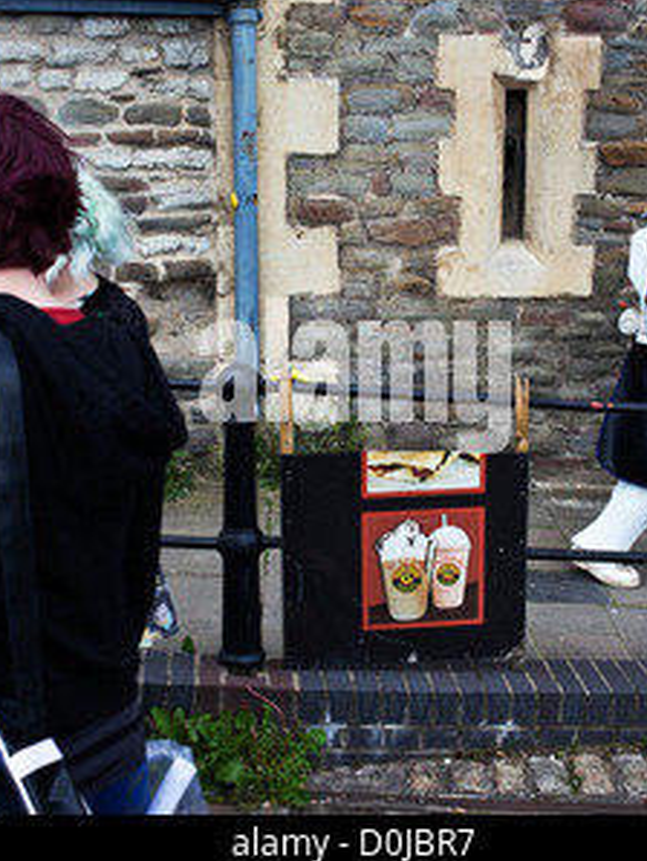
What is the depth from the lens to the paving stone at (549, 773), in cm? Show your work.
Edges: (529, 776), (569, 776)
Real span across the view ≈ 11.8 cm
Span in pixels = 569 - 529 = 40 px
Focal length ≈ 1220 px
Distance from the camera = focal length * real span / span in pixels = 1220 * 11.8 / 40 = 359.9 cm
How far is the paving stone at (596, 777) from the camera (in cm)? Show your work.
Edges: (586, 753), (599, 795)
Real span across the view ≈ 12.9 cm
Span in pixels = sqrt((599 - 586)^2 + (795 - 753)^2) = 44 px
Distance from the camera = focal length * real span / span in pixels = 1220 * 12.9 / 44 = 357.7 cm
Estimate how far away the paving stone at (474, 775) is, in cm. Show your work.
Edges: (451, 777), (491, 777)
Real span across the view ≈ 11.8 cm
Span in pixels = 491 - 451 = 40 px
Distance from the camera = focal length * real span / span in pixels = 1220 * 11.8 / 40 = 359.9 cm
